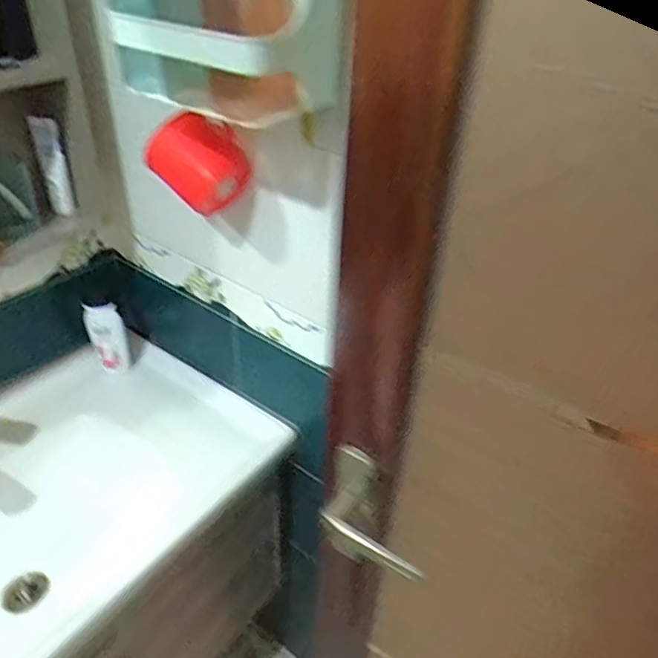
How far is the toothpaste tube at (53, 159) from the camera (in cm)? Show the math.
Edge pixels: (40, 116), (67, 216)
Physical size ≈ 15.9 cm
Size in the image = √((67 - 40)² + (216 - 116)²) = 104 px
Focal length ≈ 560 px
Distance from the camera = focal length × physical size / size in the image = 560 × 15.9 / 104 = 85.6 cm
